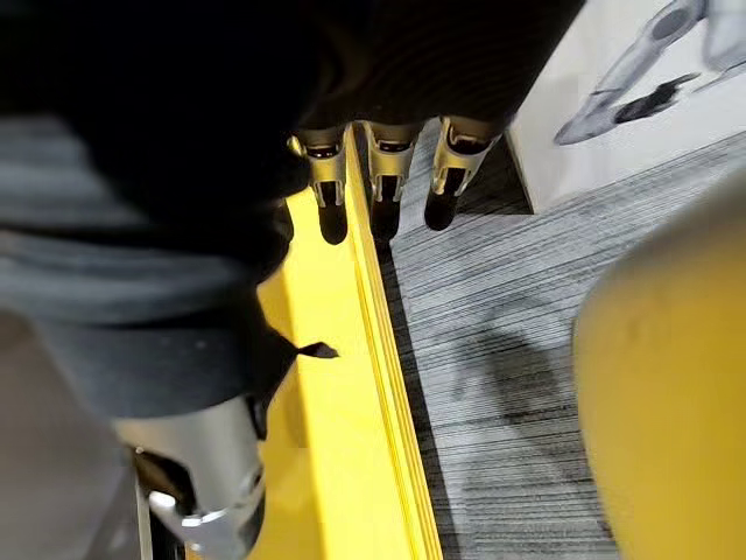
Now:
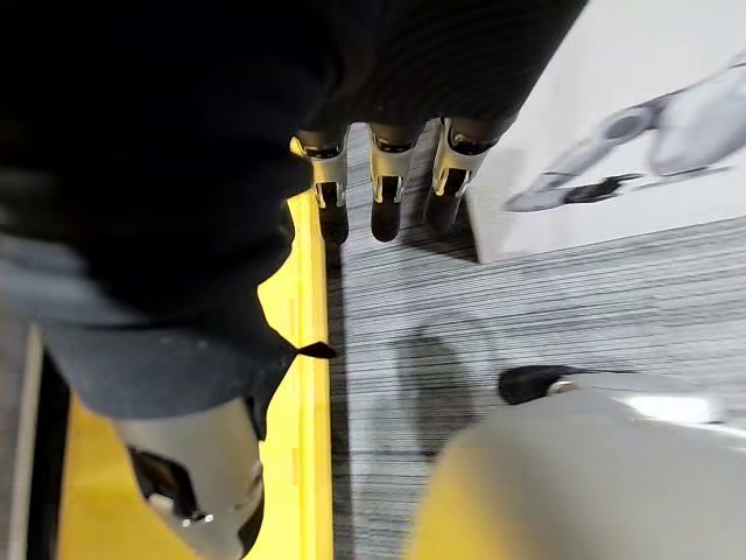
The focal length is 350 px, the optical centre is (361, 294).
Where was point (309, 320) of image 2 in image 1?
[371, 299]
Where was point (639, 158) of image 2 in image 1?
[693, 55]
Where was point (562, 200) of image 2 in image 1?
[614, 120]
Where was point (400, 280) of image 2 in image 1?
[451, 249]
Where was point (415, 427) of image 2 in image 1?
[493, 392]
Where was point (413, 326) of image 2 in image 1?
[473, 292]
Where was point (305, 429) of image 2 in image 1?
[388, 404]
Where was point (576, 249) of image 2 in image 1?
[637, 176]
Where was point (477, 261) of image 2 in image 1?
[530, 212]
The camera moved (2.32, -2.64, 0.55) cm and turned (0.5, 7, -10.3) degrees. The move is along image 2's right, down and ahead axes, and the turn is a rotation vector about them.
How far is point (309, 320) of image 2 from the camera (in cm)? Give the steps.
Same point in image 1: (371, 299)
Lens distortion: small
Corrected for the turn = (371, 299) rotated by (-0.5, -7, 10.3) degrees = (327, 300)
Shift in y = 300 - 320 = -20 px
Pixels from centre = 300 - 294 = 6 px
Depth = (focal length * move down - pixels from centre * move ahead) / shift = (350 * (-2.64) - 6 * 0.55) / (-20) = (-924 - 3.3) / (-20) = -927.3 / (-20) = 46.4 cm
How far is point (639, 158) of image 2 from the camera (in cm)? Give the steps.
Same point in image 1: (693, 55)
Lens distortion: too large to triangulate
Estimated depth ~ 33.3 cm
